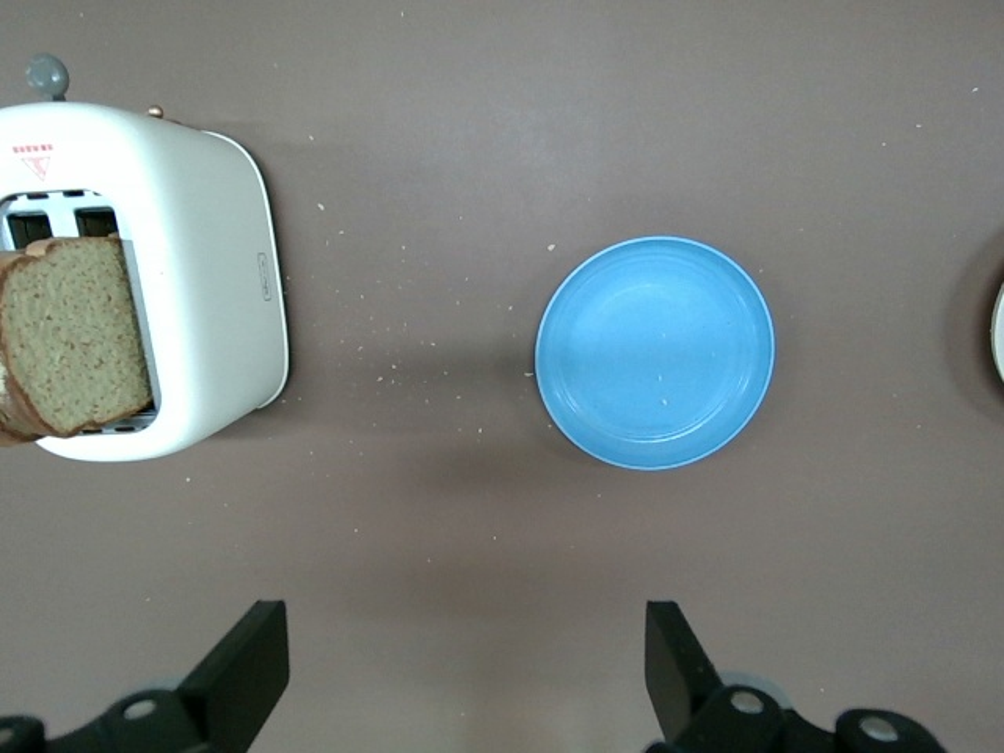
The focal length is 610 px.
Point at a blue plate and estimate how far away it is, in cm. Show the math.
Location: (656, 333)
Edge pixels: (569, 438), (739, 268)
Size in the image = sqrt((739 - 569)**2 + (438 - 268)**2) = 240 px
True size ~ 19.8 cm
Depth = focal length * true size / size in the image = 610 * 19.8 / 240 = 50.3 cm
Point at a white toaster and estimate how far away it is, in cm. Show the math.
Location: (85, 168)
Edge pixels: (118, 110), (167, 453)
Size in the image = sqrt((167 - 118)**2 + (453 - 110)**2) = 346 px
True size ~ 21.1 cm
Depth = focal length * true size / size in the image = 610 * 21.1 / 346 = 37.2 cm
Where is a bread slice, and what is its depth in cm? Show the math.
Location: (71, 345)
Edge pixels: (76, 239), (76, 433)
Size in the image = 433 - 239 = 194 px
True size ~ 11.0 cm
Depth = focal length * true size / size in the image = 610 * 11.0 / 194 = 34.6 cm
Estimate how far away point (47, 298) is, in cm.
32.3
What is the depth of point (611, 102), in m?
0.48
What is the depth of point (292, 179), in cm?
50.4
